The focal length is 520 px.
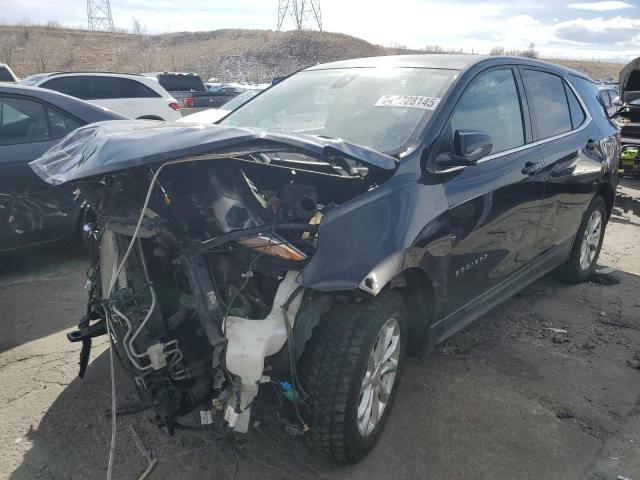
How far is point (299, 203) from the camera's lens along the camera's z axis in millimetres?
2363

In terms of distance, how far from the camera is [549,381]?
3.36m

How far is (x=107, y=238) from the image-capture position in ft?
8.57

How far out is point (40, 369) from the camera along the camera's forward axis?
3.29 m

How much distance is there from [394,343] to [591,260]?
3.37 metres

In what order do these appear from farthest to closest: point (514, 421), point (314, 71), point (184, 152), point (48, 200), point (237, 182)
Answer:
1. point (48, 200)
2. point (314, 71)
3. point (514, 421)
4. point (237, 182)
5. point (184, 152)

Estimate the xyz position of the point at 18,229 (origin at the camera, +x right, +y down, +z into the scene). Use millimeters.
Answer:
(-2571, -90, 4434)

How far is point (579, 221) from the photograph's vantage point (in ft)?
14.7

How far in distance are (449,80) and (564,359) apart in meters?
2.11

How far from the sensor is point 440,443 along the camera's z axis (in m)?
2.74

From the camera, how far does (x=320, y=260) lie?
2.15 m

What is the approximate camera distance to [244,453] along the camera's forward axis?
2.59 meters

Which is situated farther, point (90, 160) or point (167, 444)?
point (167, 444)

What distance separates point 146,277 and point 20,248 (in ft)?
9.30

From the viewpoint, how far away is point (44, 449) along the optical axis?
260 centimetres

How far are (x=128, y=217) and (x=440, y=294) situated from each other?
1644 mm

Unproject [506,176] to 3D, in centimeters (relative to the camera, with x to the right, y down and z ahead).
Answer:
(117, -40, 325)

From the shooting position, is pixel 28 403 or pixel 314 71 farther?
pixel 314 71

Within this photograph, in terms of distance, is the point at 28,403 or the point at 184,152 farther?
the point at 28,403

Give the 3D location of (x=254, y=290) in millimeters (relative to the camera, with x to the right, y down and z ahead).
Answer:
(-298, 230, 2367)

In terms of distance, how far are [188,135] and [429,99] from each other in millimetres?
1497

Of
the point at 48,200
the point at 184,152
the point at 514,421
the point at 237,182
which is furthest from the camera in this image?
the point at 48,200

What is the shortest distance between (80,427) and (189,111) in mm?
14899
